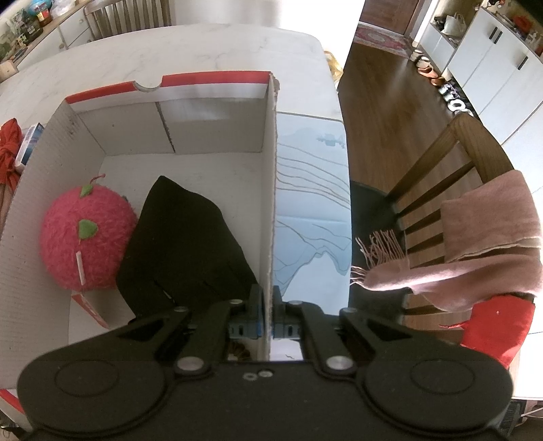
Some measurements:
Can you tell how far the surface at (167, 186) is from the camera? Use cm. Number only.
21.6

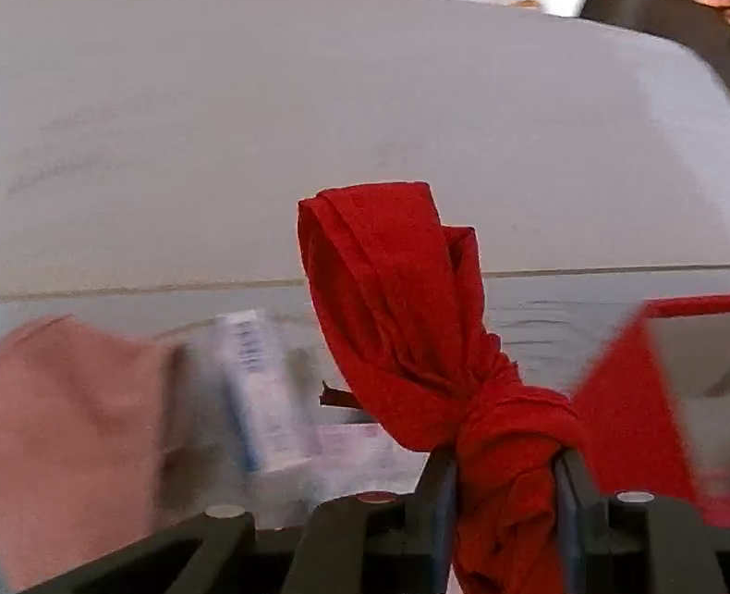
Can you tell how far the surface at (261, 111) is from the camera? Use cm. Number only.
44.6

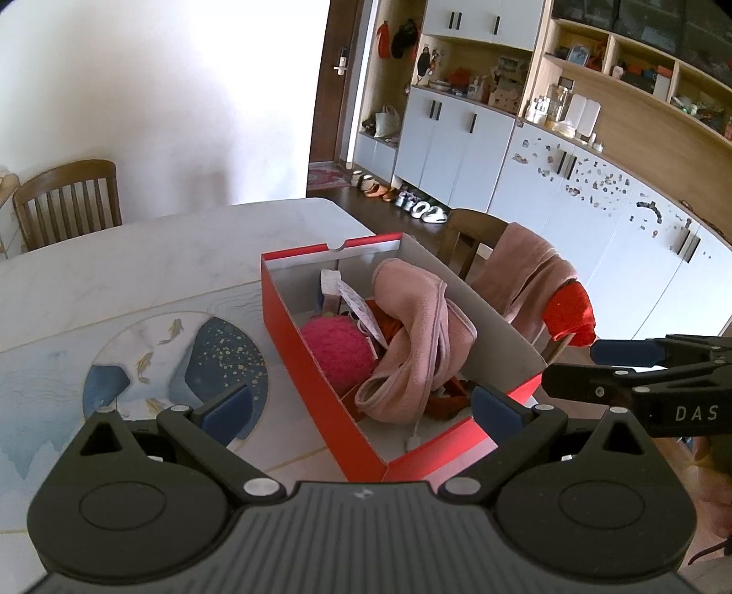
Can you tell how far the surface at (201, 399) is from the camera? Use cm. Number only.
33.7

